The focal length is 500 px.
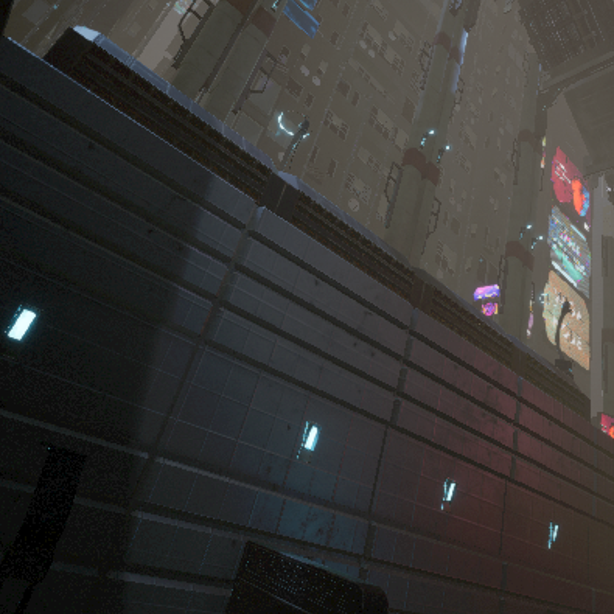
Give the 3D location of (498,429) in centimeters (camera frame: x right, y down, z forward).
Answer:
(652, 412, 1689)

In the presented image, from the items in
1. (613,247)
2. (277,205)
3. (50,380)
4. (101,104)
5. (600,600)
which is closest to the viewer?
(50,380)

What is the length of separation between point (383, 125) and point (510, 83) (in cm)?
1795

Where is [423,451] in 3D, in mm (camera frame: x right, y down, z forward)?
(3472, 4172, 14909)

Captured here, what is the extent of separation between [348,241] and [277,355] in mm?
4533

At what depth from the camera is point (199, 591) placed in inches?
413

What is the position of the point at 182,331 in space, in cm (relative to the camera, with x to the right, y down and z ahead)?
(-254, 47, 1088)

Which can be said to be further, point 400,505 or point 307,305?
point 400,505

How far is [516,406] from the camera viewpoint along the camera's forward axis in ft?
58.8

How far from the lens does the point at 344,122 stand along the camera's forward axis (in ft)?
99.9

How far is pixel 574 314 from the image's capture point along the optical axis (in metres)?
43.1

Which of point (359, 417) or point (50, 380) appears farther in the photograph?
point (359, 417)

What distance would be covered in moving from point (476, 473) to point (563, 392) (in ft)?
26.2

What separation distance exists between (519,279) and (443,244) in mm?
8372

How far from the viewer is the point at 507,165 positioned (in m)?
38.4

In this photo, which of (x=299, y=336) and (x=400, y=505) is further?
(x=400, y=505)

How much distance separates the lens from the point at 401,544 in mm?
13662

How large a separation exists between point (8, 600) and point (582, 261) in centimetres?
4931

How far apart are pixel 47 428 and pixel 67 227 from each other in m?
3.60

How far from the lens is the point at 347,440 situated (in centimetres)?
1329

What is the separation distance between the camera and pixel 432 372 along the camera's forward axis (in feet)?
50.2

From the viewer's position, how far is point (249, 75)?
18118 millimetres

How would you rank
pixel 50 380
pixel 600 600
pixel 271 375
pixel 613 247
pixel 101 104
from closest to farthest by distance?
1. pixel 50 380
2. pixel 101 104
3. pixel 271 375
4. pixel 600 600
5. pixel 613 247
